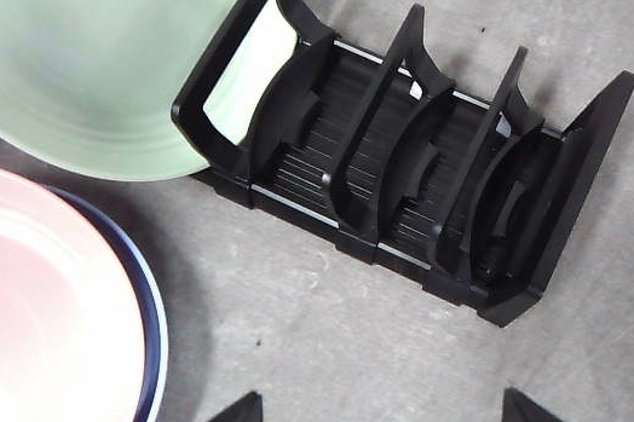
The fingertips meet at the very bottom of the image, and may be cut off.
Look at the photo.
how much left or right till im lined up with the black dish rack at pixel column 438, row 185
a) 3 centimeters to the left
b) 3 centimeters to the right
Answer: b)
How far in front of the end effector tip, along its axis, is the black dish rack at pixel column 438, row 185?
a) 6 centimeters
b) 21 centimeters
c) 11 centimeters
Answer: b)
Please say if the blue plate at pixel column 150, row 304 is on the left or right of the tool.
a) right
b) left
Answer: b)
Estimate the left/right move needed to align the gripper with the pink plate at pixel column 62, row 327.
a) 17 centimeters to the left
b) 17 centimeters to the right
Answer: a)
how far do I still have to push forward to be even with the green plate at pixel column 88, row 67
a) 9 centimeters
b) 18 centimeters
Answer: b)
Is the green plate at pixel column 88, row 67 leftwards compared to the claw?
a) No
b) Yes
Answer: b)
Vertically, in the tool's frame, how far is it from the tool tip's line to the green plate at pixel column 88, row 67?
a) 7 centimeters up
b) 7 centimeters down
Answer: a)
